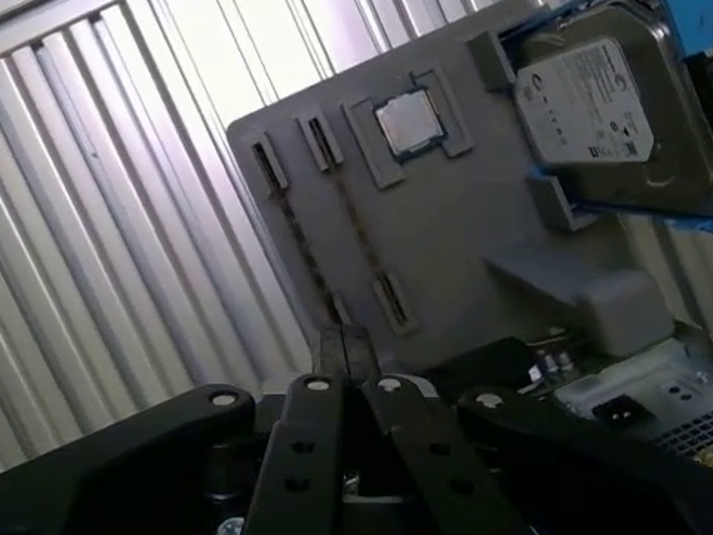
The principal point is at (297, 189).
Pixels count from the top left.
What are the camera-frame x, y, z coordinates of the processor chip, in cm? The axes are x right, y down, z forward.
6.6, -3.9, 34.9

